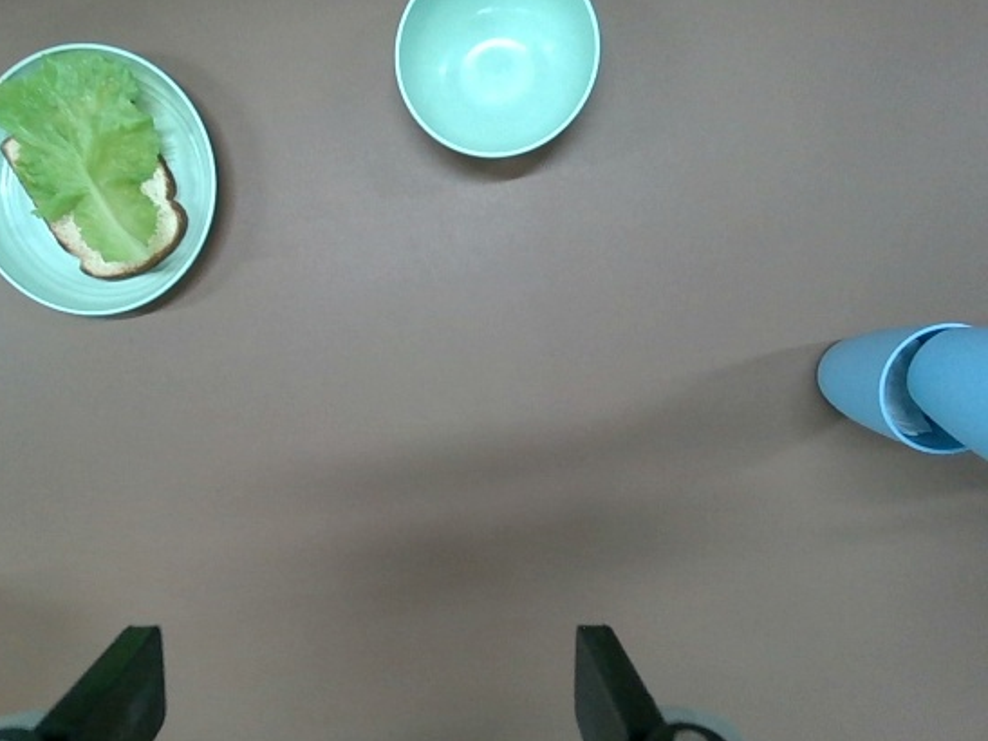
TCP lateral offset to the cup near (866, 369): Right by 0.297 m.
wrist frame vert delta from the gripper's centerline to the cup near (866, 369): Up by 0.042 m.
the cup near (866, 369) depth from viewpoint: 0.443 m.
